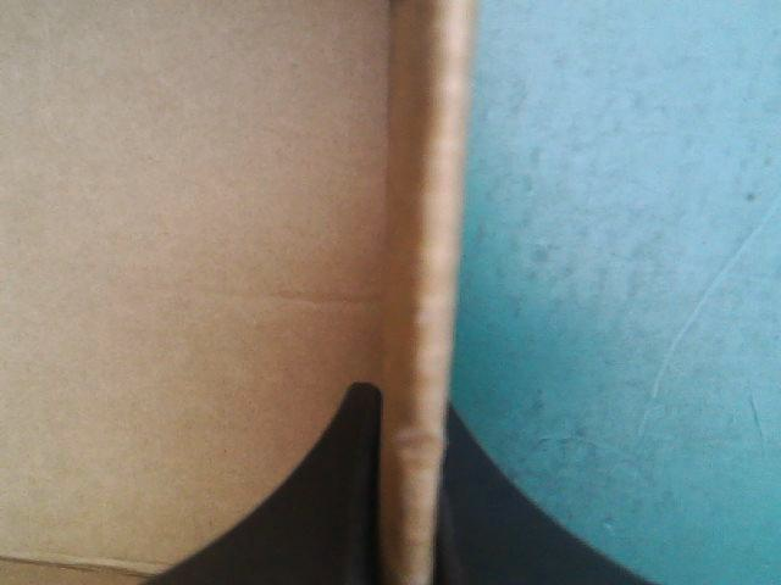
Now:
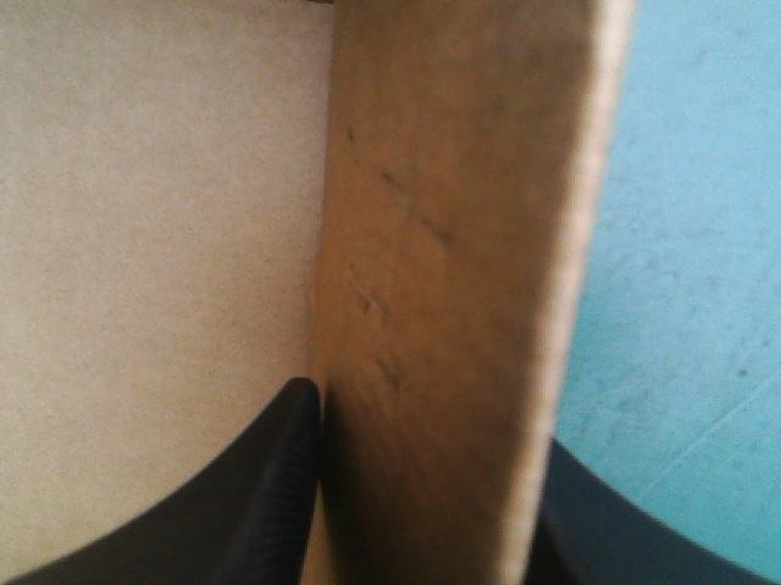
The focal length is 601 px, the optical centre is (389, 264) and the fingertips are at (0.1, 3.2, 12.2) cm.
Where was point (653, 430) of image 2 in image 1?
[672, 273]
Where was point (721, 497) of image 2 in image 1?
[757, 333]
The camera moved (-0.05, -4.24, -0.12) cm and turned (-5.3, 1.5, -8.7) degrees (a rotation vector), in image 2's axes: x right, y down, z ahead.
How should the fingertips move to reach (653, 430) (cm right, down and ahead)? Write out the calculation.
Same point in image 1: (672, 273)
Lens distortion: small
Corrected for the turn = (672, 273) rotated by (5.3, -1.5, 8.7) degrees = (653, 259)
Disparity in y = 259 − 430 = -171 px
Pixels from centre = 259 − 264 = -5 px
Depth = (focal length × move down − pixels from centre × move ahead) ÷ disparity = (601 × (-4.24) − (-5) × (-0.12)) ÷ (-171) = (-2548.24 − 0.6) ÷ (-171) = -2548.84 ÷ (-171) = 14.9 cm
Right of the camera = (x − centre x) × depth ÷ focal length = (653 − 389) × 14.9 ÷ 601 = 6.5 cm
Down from the camera = (y − centre y) × depth ÷ focal length = (430 − 264) × 14.9 ÷ 601 = 4.1 cm
From the fingertips = (right, down, depth) − fingertips = (6.5, 4.1, 14.9) − (0.1, 3.2, 12.2) = (6.4, 0.9, 2.7) cm
Is that point where the fingertips would close? no
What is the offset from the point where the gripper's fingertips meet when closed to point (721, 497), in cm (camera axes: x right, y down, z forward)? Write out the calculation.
Same point in image 1: (757, 333)
Lens distortion: small
Corrected for the turn = (757, 333) rotated by (5.3, -1.5, 8.7) degrees = (722, 329)
Disparity in y = 329 − 497 = -168 px
Pixels from centre = 329 − 264 = 65 px
Depth = (focal length × move down − pixels from centre × move ahead) ÷ disparity = (601 × (-4.24) − 65 × (-0.12)) ÷ (-168) = (-2548.24 − (-7.8)) ÷ (-168) = -2540.44 ÷ (-168) = 15.1 cm
Right of the camera = (x − centre x) × depth ÷ focal length = (721 − 389) × 15.1 ÷ 601 = 8.3 cm
Down from the camera = (y − centre y) × depth ÷ focal length = (497 − 264) × 15.1 ÷ 601 = 5.9 cm
From the fingertips = (right, down, depth) − fingertips = (8.3, 5.9, 15.1) − (0.1, 3.2, 12.2) = (8.2, 2.7, 2.9) cm
Is that point where the fingertips would close? no
